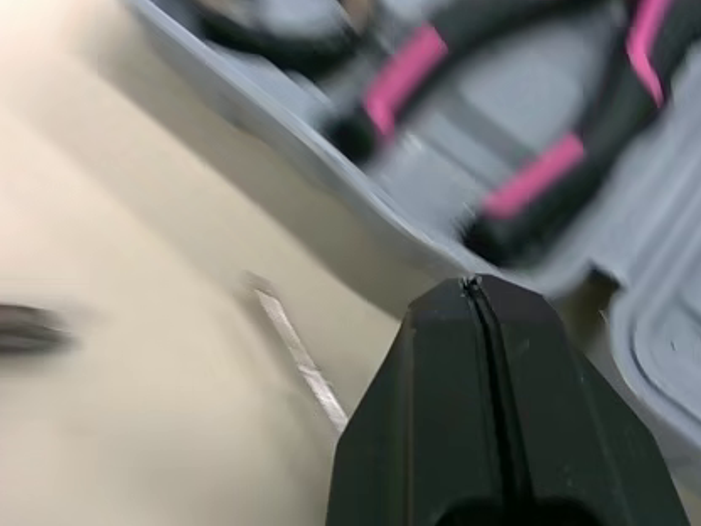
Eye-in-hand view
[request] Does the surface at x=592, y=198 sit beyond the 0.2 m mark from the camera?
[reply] no
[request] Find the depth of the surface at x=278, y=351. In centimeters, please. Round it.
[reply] 14 cm
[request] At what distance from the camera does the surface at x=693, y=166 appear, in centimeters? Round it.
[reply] 15 cm
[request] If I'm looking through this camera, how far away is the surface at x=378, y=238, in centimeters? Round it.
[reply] 14 cm
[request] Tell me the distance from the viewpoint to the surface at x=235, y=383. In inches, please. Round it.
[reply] 5 in
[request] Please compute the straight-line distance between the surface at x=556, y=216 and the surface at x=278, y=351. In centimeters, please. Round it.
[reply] 6 cm
